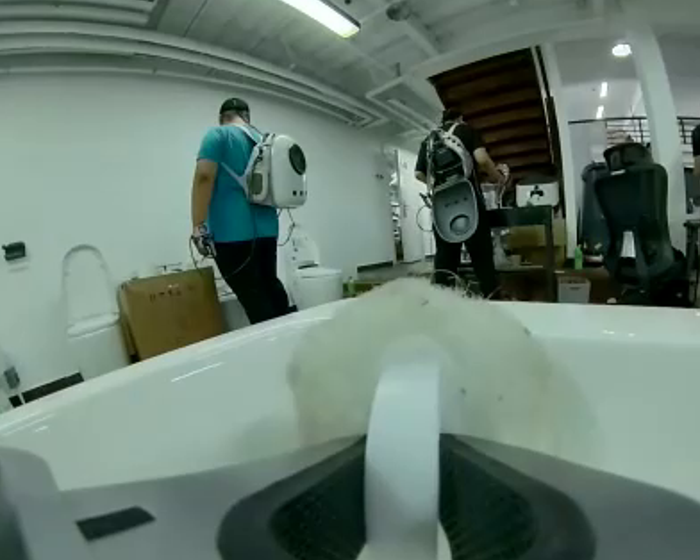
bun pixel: Not found
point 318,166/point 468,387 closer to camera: Point 468,387
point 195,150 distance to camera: 2.26 metres
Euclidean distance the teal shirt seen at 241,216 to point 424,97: 2.93 metres
